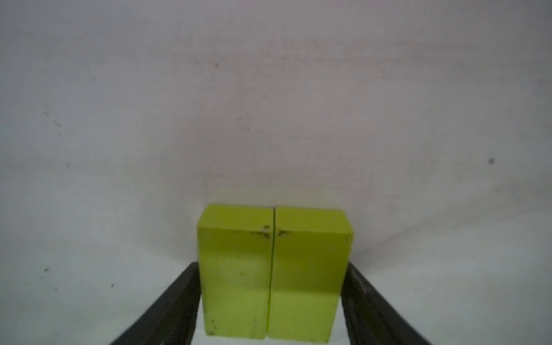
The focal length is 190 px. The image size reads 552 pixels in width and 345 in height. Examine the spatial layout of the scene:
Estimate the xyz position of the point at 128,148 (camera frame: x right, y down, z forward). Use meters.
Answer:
(-0.057, -0.006, 0.078)

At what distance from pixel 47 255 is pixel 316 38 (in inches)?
6.25

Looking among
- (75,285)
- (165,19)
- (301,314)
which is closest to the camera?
(165,19)

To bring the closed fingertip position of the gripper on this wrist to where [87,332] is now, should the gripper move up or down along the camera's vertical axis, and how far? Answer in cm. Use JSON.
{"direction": "down", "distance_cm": 4.8}

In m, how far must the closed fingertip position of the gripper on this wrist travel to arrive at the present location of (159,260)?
0.056

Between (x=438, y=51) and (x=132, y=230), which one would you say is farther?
(x=132, y=230)

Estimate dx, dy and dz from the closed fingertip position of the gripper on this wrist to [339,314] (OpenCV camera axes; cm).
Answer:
(4.0, 2.8, 1.3)

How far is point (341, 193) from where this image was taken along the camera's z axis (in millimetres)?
82

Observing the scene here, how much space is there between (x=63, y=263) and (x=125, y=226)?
0.046m

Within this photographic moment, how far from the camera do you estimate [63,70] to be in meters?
0.069

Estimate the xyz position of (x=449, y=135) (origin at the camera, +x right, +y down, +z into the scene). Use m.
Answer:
(0.067, -0.010, 0.072)

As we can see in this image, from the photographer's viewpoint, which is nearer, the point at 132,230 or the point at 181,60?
the point at 181,60

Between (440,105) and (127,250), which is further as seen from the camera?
(127,250)

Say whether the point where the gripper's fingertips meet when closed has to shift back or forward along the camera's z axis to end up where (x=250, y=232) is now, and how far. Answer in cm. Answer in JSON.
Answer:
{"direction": "back", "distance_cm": 2.2}

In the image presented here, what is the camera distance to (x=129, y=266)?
0.100 meters

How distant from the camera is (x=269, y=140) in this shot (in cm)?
7.6

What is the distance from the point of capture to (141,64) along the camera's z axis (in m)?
0.068

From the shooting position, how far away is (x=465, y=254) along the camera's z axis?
0.090 m

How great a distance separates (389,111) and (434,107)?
15 mm

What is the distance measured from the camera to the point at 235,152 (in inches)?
3.06

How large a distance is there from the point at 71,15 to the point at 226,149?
0.065 meters

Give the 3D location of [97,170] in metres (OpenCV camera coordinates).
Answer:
(-0.073, 0.002, 0.082)

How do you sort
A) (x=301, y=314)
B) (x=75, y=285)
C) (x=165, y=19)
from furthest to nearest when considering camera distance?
1. (x=75, y=285)
2. (x=301, y=314)
3. (x=165, y=19)

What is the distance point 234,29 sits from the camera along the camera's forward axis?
0.063 m

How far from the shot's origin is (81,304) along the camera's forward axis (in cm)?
11.2
